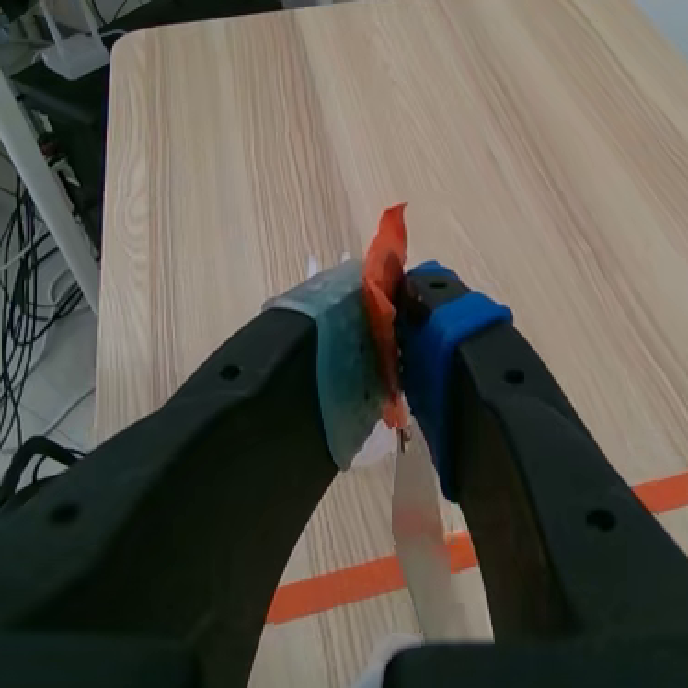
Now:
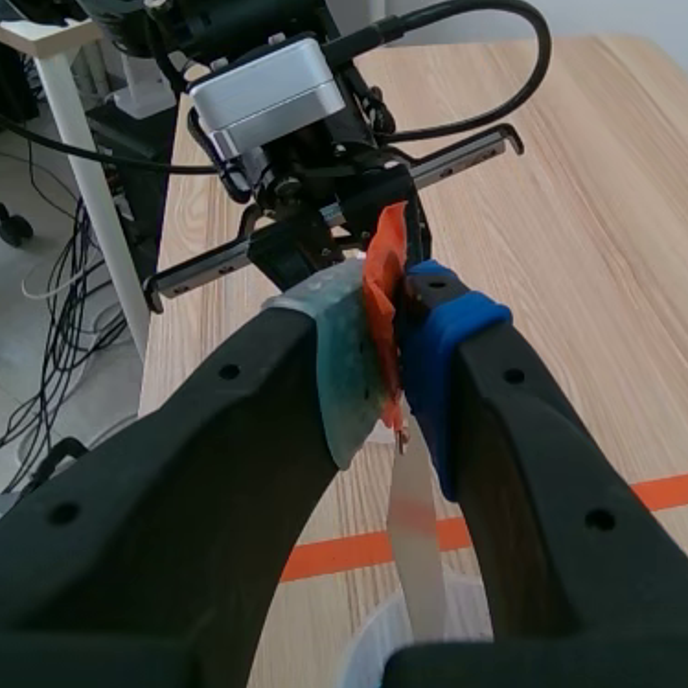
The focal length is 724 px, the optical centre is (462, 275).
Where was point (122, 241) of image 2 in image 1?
[68, 216]
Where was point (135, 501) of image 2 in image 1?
on the gripper
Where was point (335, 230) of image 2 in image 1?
hidden
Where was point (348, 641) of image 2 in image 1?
[324, 686]
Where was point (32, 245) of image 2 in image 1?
out of view
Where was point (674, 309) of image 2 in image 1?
[638, 298]
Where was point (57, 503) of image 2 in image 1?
on the gripper
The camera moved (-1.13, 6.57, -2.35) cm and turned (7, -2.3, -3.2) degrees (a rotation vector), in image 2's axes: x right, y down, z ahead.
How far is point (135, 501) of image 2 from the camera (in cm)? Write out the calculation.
Same point in image 1: it moves with the camera, so can't triangulate
Estimated depth ≈ 6.7 cm
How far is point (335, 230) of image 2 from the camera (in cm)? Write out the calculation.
Same point in image 1: hidden, so can't triangulate
Estimated depth ≈ 29.9 cm
